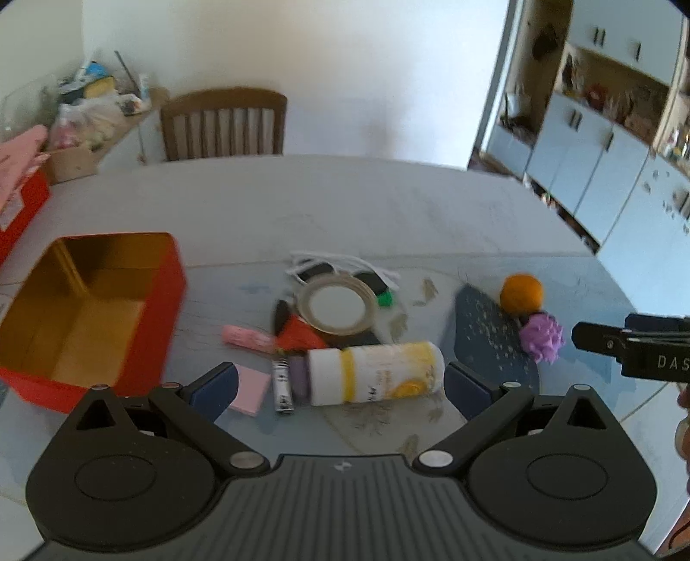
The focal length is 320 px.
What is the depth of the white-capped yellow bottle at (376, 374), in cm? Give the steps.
Real size ≈ 4.4 cm
Endpoints: (374, 345), (379, 400)
Size in the image = sqrt((379 - 374)^2 + (400 - 345)^2) = 55 px
Depth = focal length * real size / size in the image = 320 * 4.4 / 55 = 25.6 cm
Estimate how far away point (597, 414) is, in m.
0.063
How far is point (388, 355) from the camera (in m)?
0.246
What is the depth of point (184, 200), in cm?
44.7
